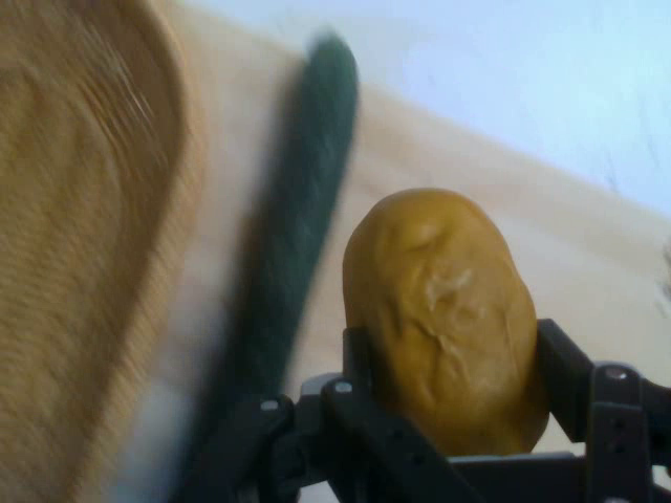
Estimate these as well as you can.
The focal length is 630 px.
(1) Quick one: depth of the yellow-brown potato located at <445, 319>? Use cm. Round it. Don't use digits.
Solution: fifteen centimetres
(2) how much deeper in the frame is pixel <197, 283> than pixel <408, 254>
Use cm. Round it. Don't use digits.
Solution: sixteen centimetres
(3) Along the viewing direction, how far away is pixel <455, 330>? Use cm. Round it. Don't use digits.
Solution: fifteen centimetres
(4) What's the camera depth reading for pixel <275, 330>? Use cm. Round it. Don't use digits.
Solution: thirty-one centimetres
(5) need distance pixel <408, 254> to pixel <455, 330>
Use cm. Round it. Don't use digits.
Solution: two centimetres
(6) Please determine whether pixel <429, 375> is closer to the camera than pixel <284, 263>.
Solution: yep
(7) How far away from the viewer does pixel <407, 315> sit? Use cm. Round it. Don't use digits.
Solution: fifteen centimetres
(8) I'm wondering how far the yellow-brown potato located at <445, 319> is from pixel <197, 283>. Use cm. Round it. Don't use digits.
Solution: nineteen centimetres
